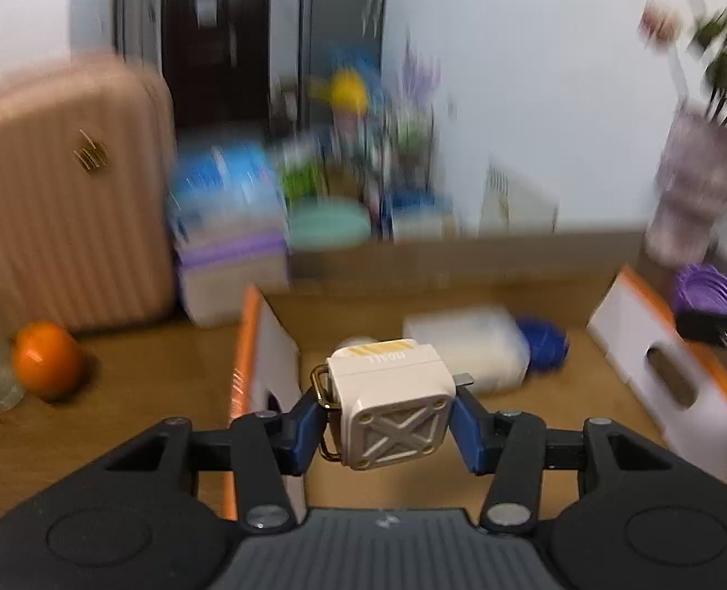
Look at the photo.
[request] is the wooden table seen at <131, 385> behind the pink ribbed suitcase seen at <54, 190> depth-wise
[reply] yes
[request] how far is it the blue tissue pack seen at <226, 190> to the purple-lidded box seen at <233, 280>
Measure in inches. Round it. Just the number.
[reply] 3
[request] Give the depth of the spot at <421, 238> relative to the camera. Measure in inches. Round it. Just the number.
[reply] 20
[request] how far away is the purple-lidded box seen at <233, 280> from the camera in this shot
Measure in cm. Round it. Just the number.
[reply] 36
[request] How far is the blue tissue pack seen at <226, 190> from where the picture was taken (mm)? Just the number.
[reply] 332
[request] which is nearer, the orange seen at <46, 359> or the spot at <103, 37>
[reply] orange seen at <46, 359>
